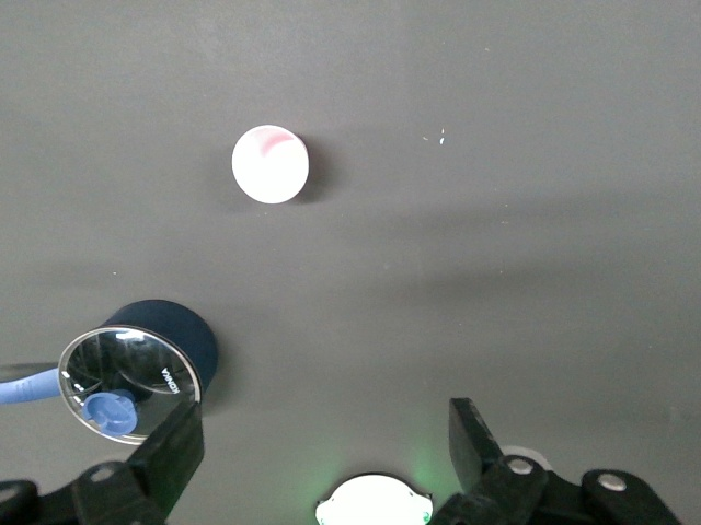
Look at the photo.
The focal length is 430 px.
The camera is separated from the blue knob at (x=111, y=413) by 467 mm.
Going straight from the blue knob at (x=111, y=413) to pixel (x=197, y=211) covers 250 mm.
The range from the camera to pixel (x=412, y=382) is 601 mm.
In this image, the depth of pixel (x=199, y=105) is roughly 476 mm.
